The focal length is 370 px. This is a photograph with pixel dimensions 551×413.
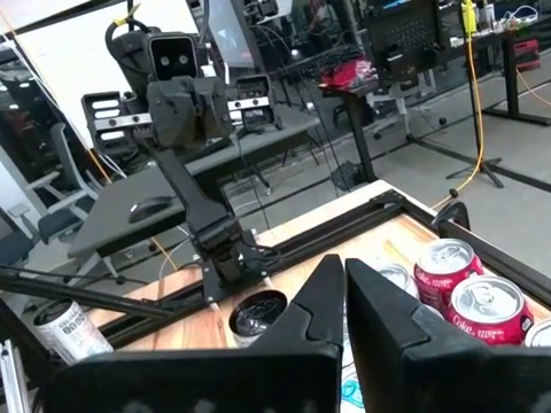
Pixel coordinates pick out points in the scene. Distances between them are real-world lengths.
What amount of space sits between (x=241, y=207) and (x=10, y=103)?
194.6 cm

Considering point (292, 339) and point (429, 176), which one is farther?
point (429, 176)

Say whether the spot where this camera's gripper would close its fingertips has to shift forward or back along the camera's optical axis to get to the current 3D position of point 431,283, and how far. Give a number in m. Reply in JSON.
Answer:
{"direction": "forward", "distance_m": 0.228}

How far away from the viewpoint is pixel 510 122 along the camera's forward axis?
9.528ft

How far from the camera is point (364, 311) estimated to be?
78mm

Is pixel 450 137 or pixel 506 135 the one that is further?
pixel 450 137

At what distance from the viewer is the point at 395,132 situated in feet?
11.690

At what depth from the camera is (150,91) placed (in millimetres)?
358

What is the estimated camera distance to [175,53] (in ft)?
1.278

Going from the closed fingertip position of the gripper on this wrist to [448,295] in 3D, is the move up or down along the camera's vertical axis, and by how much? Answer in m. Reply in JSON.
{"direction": "down", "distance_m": 0.064}

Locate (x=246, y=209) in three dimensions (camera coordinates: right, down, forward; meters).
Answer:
(-0.236, 0.025, 3.200)

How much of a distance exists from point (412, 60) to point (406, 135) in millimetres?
1224

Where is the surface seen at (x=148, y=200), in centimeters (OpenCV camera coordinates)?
(-35.0, -1.8, 108.3)

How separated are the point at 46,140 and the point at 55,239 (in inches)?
35.80

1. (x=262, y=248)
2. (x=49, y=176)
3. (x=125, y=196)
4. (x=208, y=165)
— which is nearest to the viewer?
(x=262, y=248)

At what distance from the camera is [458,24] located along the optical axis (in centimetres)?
233.0

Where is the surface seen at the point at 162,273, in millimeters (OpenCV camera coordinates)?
(-774, 467, 2676)

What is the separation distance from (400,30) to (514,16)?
1.018 m

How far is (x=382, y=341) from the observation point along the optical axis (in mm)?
66

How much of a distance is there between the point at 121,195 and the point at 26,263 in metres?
1.849

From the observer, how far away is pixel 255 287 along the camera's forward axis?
0.715 m

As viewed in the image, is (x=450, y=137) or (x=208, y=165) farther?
(x=450, y=137)

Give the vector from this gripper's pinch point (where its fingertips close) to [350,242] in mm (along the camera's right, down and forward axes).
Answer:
(128, 54, 621)

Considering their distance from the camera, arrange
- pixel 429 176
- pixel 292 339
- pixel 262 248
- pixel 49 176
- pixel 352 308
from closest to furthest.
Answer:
pixel 292 339
pixel 352 308
pixel 262 248
pixel 429 176
pixel 49 176

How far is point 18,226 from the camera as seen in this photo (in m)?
2.967

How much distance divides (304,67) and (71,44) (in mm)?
1811

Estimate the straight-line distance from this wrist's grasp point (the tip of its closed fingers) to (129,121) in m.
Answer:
0.322
